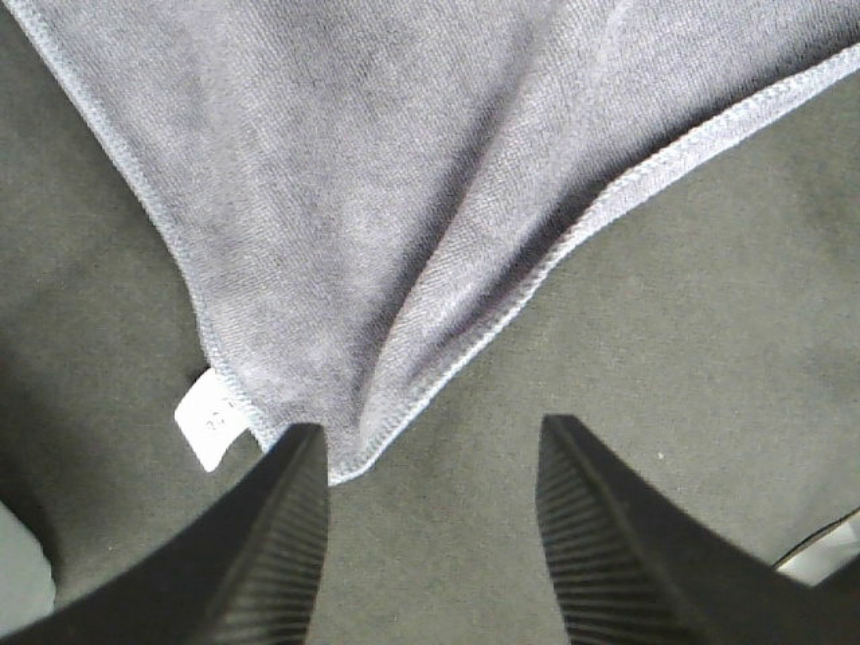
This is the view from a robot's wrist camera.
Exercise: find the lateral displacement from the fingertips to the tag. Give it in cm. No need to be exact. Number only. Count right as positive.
-7

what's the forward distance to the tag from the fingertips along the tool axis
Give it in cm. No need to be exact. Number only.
9

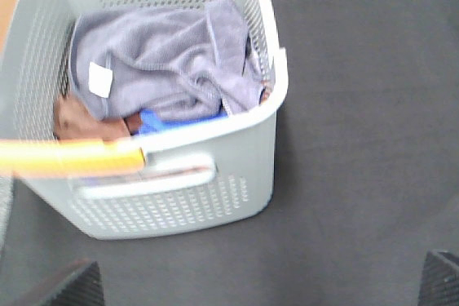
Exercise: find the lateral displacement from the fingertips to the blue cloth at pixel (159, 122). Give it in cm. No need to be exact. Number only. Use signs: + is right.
-11

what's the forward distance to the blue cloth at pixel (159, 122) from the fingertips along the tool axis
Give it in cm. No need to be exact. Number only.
37

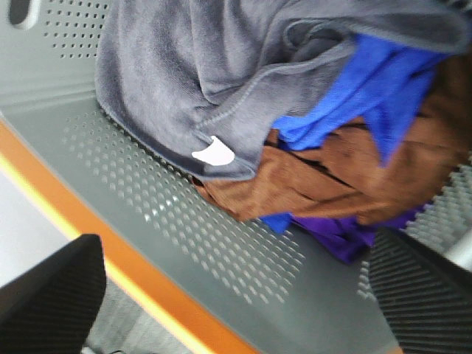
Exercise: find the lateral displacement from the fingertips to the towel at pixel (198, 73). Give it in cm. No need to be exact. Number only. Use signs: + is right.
-3

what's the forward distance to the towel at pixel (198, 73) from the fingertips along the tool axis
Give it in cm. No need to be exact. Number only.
22

